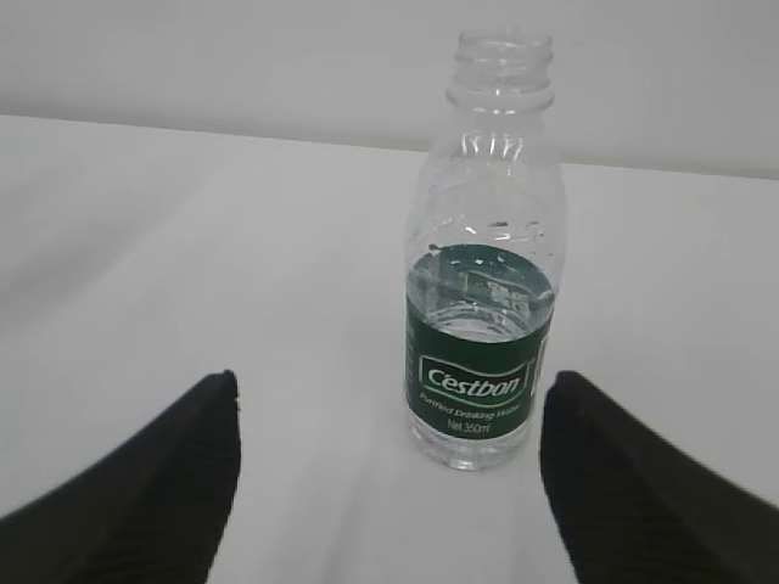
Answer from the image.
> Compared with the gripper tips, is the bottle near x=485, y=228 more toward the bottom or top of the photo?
Top
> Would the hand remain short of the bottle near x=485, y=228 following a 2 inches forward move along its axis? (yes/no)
Yes
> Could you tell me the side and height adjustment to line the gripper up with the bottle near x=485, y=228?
Right 1.4 inches, up 0.1 inches
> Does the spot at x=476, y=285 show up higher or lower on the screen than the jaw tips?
Higher
